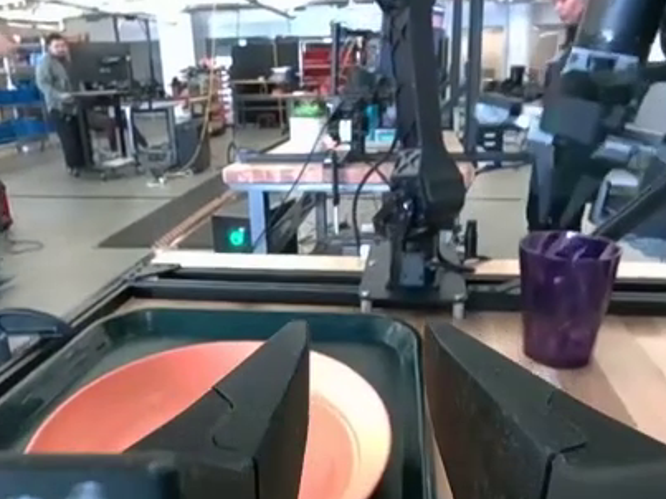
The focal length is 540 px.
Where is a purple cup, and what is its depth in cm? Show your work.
Position in the image: (567, 289)
Opposite edges: (521, 299), (608, 299)
Size in pixels = 608 - 521 = 87 px
Real size ≈ 7.7 cm
Depth = focal length × real size / size in pixels = 540 × 7.7 / 87 = 47.8 cm
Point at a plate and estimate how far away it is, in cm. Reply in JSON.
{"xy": [131, 399], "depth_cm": 44.4}
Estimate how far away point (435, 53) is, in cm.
57.4
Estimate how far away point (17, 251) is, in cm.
386.5
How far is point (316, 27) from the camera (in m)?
4.935
